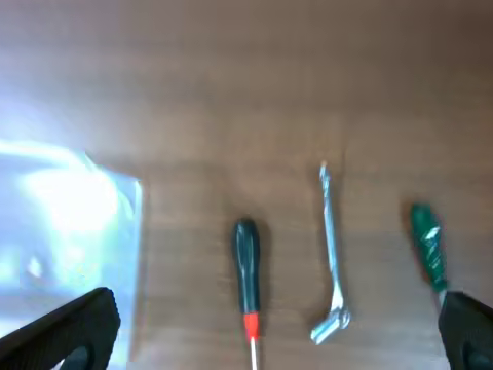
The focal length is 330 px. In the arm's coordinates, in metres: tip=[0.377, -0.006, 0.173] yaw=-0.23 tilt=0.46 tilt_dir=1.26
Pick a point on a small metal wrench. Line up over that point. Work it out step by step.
Small metal wrench: pixel (338, 319)
Spot straight below the gripper: (271, 231)
Error right in the image ≈ 0.056 m
Error up in the image ≈ -0.073 m
Image right, in the arm's axes = (cos(yaw), sin(yaw)) = (cos(-0.23), sin(-0.23)) = (0.974, -0.228)
Image up, in the arm's axes = (-sin(yaw), cos(yaw)) = (0.228, 0.974)
Move = error right · image right + error up · image up = 0.056 · (0.974, -0.228) + (-0.073) · (0.228, 0.974) = (0.038, -0.084) m
Target = tip + move = (0.377, -0.006) + (0.038, -0.084) = (0.415, -0.090) m
Length of the move = √(0.038² + (-0.084)²) = 0.092 m
Already lined up (within 0.02 m)? 0.092 ≥ 0.02, so no
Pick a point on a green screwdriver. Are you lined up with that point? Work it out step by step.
Green screwdriver: pixel (424, 225)
Spot straight below the gripper: (271, 231)
Error right in the image ≈ 0.126 m
Error up in the image ≈ 0.007 m
Image right, in the arm's axes = (cos(yaw), sin(yaw)) = (cos(-0.23), sin(-0.23)) = (0.974, -0.228)
Image up, in the arm's axes = (-sin(yaw), cos(yaw)) = (0.228, 0.974)
Move = error right · image right + error up · image up = 0.126 · (0.974, -0.228) + 0.007 · (0.228, 0.974) = (0.124, -0.022) m
Target = tip + move = (0.377, -0.006) + (0.124, -0.022) = (0.501, -0.028) m
Length of the move = √(0.124² + (-0.022)²) = 0.126 m
Lined up (within 0.02 m)? 0.126 ≥ 0.02, so no
